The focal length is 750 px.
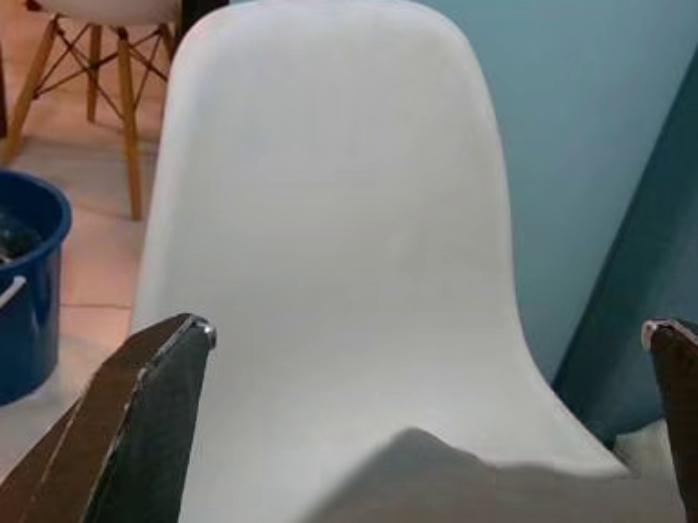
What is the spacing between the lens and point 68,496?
0.239ft

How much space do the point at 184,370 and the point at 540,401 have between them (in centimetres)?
67.2

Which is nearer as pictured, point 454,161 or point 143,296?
point 143,296

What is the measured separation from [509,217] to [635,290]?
179 mm

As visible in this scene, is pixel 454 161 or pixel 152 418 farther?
pixel 454 161

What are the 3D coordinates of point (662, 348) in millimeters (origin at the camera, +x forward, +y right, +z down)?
(107, 46, 13)

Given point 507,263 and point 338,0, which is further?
point 507,263

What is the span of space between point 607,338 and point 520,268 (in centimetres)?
12.2

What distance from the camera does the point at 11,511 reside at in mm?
73

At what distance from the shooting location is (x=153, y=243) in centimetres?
47.8

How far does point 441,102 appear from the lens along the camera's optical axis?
57.9 cm

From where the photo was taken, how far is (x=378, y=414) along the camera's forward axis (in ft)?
2.198

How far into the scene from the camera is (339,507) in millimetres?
551

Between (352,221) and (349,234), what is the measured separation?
0.011 metres

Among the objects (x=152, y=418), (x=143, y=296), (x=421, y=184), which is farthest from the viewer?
(x=421, y=184)

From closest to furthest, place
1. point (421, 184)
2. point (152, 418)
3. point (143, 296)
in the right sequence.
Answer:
point (152, 418) < point (143, 296) < point (421, 184)

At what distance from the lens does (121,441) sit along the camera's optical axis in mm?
79

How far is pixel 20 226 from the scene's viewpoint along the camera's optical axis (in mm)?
1149

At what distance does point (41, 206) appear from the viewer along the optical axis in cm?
113.8

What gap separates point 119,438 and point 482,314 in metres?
0.632

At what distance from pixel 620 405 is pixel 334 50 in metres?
0.470

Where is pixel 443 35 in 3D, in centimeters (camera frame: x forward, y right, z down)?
(55.6, 7.2, -16.9)

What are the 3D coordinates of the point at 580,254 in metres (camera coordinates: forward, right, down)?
(0.750, 0.237, -0.007)
